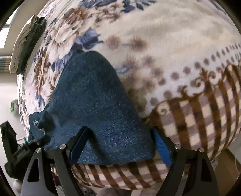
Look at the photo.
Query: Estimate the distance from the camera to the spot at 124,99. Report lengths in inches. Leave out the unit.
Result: 3.9
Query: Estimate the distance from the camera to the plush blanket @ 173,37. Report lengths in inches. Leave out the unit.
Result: 3.8
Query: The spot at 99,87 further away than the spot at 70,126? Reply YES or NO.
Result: NO.
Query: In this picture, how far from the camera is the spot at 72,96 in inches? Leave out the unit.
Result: 4.5
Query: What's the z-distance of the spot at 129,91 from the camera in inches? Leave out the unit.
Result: 5.0
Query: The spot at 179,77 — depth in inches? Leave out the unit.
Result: 4.0
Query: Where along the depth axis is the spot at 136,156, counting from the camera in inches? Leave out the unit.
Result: 4.0
